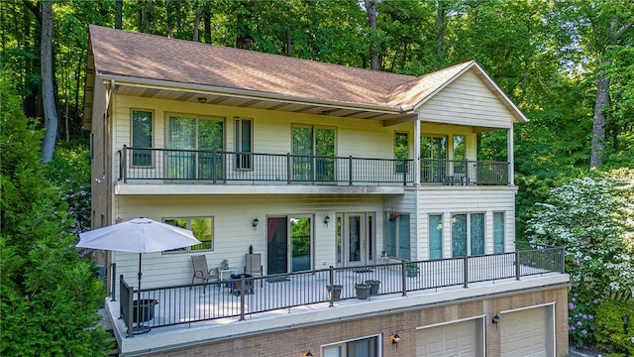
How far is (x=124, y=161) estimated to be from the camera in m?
9.63

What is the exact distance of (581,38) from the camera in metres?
21.2

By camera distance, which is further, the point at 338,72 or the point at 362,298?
the point at 338,72

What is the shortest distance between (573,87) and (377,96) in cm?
1439

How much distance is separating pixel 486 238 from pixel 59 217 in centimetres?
1355

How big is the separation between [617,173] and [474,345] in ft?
31.2

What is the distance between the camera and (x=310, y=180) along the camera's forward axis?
12.9 meters

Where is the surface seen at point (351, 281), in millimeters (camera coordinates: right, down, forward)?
(1024, 3071, 11977)

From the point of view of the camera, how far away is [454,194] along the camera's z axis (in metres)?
14.0

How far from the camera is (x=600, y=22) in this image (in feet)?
65.7

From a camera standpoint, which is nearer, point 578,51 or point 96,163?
point 96,163

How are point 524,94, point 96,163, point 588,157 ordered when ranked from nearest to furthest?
point 96,163 → point 588,157 → point 524,94

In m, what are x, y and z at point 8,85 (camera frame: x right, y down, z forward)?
(-4.60, -1.38, 5.96)

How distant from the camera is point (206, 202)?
1161cm

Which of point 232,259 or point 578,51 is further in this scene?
point 578,51

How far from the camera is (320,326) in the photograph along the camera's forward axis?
29.8 feet

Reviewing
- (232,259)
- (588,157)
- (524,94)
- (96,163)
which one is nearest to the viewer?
(232,259)

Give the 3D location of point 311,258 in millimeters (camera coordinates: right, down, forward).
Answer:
(-181, 2652, 13297)

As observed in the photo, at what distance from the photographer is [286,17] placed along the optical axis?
26.5 metres

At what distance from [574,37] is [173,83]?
2135 centimetres

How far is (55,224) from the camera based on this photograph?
19.7ft

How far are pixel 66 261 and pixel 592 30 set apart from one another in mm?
24706

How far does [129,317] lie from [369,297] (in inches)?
215
